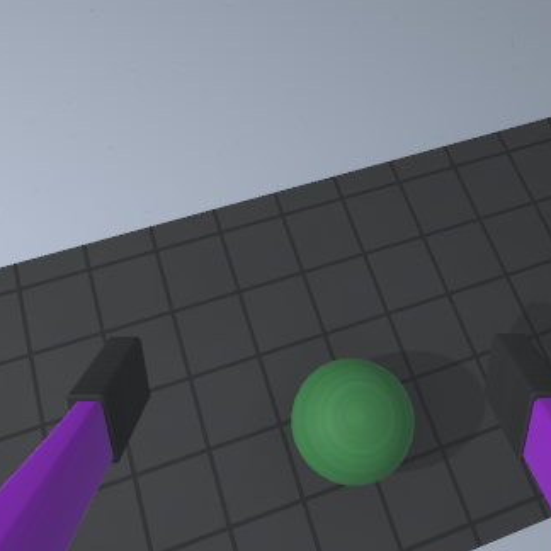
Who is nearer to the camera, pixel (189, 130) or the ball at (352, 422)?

ball at (352, 422)

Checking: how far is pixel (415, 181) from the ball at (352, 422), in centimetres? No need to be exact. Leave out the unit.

18

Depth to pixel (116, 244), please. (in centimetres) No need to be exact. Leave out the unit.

31

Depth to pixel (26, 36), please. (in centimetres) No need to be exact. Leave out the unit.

36

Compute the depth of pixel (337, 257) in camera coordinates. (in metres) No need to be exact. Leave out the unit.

0.31

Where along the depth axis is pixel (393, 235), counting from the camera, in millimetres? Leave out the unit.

311

